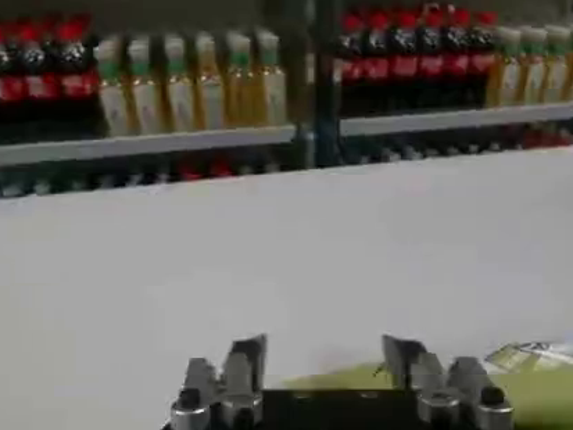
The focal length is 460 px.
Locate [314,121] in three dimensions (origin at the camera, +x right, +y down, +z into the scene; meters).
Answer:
(0.062, -0.209, 1.037)

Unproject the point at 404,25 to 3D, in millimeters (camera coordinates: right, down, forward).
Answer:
(287, -460, 1125)

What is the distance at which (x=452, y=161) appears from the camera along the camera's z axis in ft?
2.119

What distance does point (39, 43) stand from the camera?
98.9 cm

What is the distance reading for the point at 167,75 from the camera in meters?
1.068

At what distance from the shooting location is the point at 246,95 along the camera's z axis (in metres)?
1.101

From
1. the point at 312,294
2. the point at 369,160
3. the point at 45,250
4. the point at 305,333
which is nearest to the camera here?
the point at 305,333

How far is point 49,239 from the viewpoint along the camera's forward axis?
1.511 feet

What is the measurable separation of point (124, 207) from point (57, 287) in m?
0.160

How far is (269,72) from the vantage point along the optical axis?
1093mm

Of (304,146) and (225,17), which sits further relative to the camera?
(225,17)

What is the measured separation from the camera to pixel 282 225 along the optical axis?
1.573 feet

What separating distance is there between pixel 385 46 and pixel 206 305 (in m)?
0.958

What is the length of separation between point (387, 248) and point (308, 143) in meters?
0.669

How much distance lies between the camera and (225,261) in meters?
0.417

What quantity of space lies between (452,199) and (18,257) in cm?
46.0

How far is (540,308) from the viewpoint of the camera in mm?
340

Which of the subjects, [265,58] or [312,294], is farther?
[265,58]

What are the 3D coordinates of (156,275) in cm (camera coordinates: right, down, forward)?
(-11.3, 5.2, 39.7)

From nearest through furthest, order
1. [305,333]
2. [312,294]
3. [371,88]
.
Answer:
[305,333]
[312,294]
[371,88]

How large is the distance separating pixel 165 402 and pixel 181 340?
2.18 inches

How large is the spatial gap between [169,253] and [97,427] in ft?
0.646
